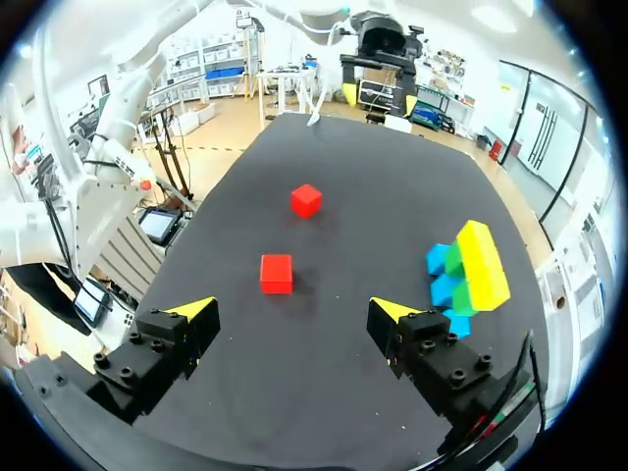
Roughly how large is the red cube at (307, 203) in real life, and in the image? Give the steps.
Real span ≈ 4.5 cm
Opposite edges: (307, 184), (307, 218)
Span in pixels = 218 - 184 = 34 px
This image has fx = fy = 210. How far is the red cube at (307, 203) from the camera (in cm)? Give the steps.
Depth = focal length × real span / span in pixels = 210 × 4.5 / 34 = 27.8 cm
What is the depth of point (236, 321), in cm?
18.3
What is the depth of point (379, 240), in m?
0.255
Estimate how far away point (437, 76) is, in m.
2.427
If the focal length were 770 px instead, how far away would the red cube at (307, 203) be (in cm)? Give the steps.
Depth = focal length × real span / span in pixels = 770 × 4.5 / 34 = 101.9 cm
